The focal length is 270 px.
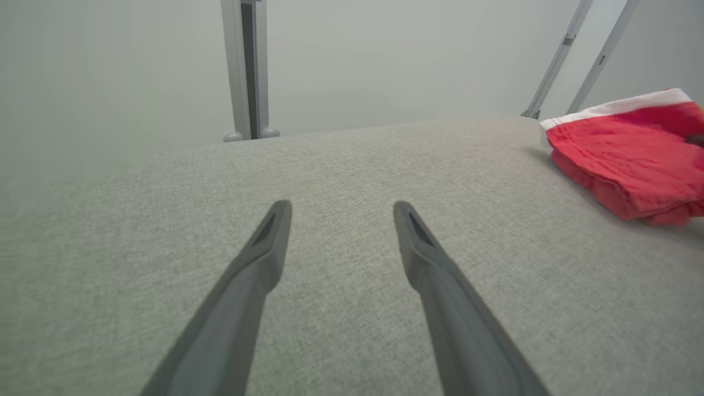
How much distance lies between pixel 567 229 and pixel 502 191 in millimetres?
51

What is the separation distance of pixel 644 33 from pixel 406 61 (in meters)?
0.885

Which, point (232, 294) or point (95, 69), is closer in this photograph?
point (232, 294)

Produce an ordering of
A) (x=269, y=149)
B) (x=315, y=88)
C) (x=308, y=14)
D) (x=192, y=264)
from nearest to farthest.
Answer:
(x=192, y=264) < (x=269, y=149) < (x=308, y=14) < (x=315, y=88)

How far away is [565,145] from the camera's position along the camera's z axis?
271 mm

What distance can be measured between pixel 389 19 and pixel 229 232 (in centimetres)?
59.7

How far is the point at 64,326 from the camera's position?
107 millimetres

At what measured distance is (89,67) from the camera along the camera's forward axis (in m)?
0.376

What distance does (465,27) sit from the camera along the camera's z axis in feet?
2.265

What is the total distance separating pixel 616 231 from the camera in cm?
19.6

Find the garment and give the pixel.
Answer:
[627, 154]

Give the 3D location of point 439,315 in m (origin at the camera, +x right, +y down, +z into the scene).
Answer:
(0.022, 0.031, 0.065)

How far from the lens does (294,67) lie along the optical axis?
21.18 inches

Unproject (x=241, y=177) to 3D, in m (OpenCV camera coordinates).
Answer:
(-0.085, -0.010, 0.208)

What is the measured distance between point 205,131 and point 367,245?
47.9cm

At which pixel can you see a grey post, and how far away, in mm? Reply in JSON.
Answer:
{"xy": [245, 72], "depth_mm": 502}

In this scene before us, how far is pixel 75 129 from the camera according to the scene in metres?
0.406

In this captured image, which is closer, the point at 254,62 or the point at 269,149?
the point at 269,149

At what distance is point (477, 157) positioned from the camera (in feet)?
0.886
